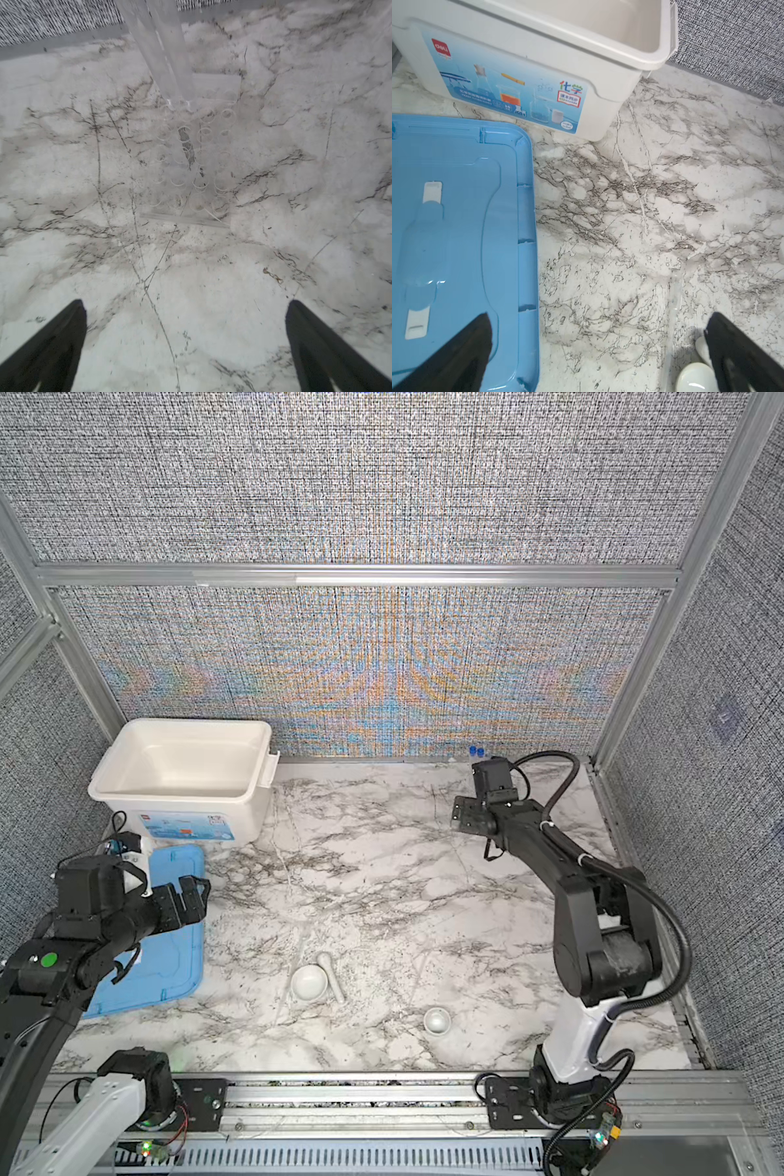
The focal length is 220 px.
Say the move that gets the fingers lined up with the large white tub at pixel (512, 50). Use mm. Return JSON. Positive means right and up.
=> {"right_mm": -87, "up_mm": 117}
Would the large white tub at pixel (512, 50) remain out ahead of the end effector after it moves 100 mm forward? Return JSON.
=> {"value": true}
